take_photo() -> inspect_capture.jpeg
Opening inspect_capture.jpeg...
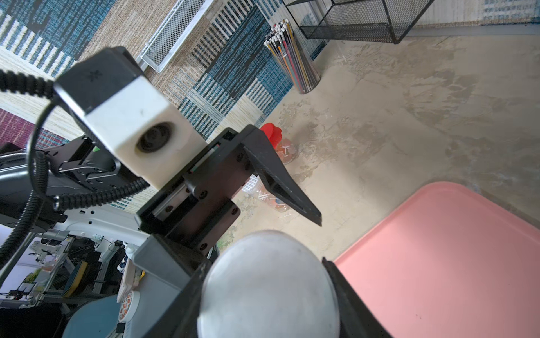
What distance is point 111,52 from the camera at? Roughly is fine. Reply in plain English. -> 96 millimeters or so.
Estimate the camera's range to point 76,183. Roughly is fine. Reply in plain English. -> I'd say 247 millimeters.
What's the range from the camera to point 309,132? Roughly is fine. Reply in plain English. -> Roughly 524 millimeters from the viewpoint.
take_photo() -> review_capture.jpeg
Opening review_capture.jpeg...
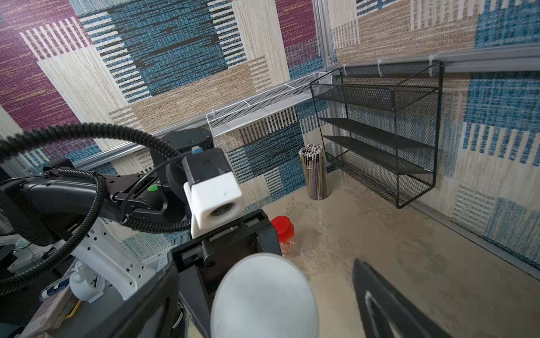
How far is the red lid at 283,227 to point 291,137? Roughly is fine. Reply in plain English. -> Best guess: 394 millimeters.
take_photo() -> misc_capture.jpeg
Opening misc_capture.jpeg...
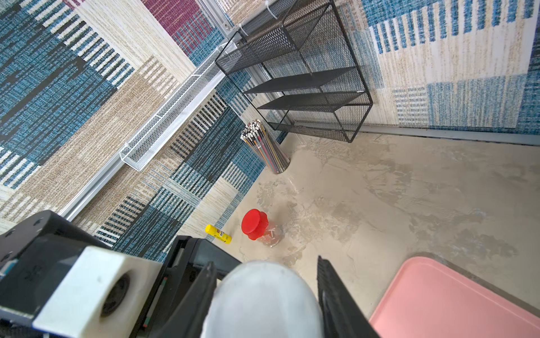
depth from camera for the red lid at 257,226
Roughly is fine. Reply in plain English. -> Approximately 473 millimeters.
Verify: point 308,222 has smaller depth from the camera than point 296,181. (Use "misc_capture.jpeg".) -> Yes.
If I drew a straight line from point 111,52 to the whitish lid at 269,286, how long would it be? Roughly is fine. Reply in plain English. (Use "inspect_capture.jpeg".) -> They're about 130 millimeters apart.
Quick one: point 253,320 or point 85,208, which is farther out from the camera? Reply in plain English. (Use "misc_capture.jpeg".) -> The more distant is point 85,208.
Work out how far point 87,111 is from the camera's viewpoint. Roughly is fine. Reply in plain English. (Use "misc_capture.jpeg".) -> Roughly 502 millimeters.
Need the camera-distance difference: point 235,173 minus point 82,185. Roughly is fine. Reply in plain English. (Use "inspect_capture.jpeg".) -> Something like -80 millimeters.
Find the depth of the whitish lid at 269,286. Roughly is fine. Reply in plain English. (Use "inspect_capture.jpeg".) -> It's 80 millimeters away.
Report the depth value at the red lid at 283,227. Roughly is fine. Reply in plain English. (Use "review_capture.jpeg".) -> Depth: 528 millimeters.
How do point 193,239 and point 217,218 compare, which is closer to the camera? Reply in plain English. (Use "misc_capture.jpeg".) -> Point 193,239 is nearer the lens.
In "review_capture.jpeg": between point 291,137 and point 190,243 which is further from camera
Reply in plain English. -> Point 291,137 is further away.
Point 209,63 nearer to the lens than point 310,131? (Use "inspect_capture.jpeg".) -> No.
